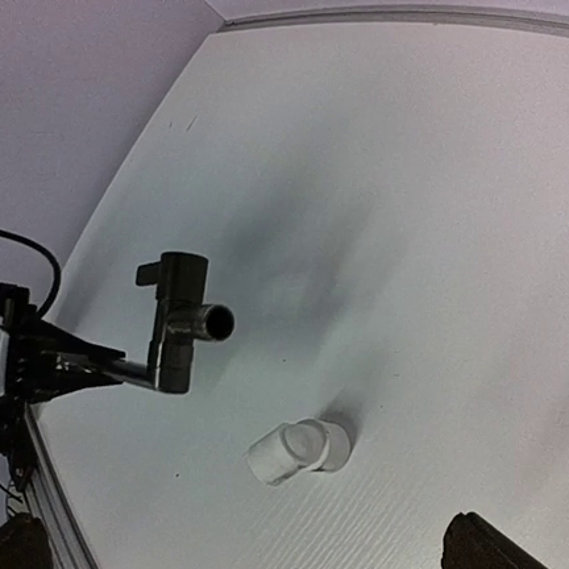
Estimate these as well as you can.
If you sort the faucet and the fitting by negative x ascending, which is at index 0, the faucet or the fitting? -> the fitting
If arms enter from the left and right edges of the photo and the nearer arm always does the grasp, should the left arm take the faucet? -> yes
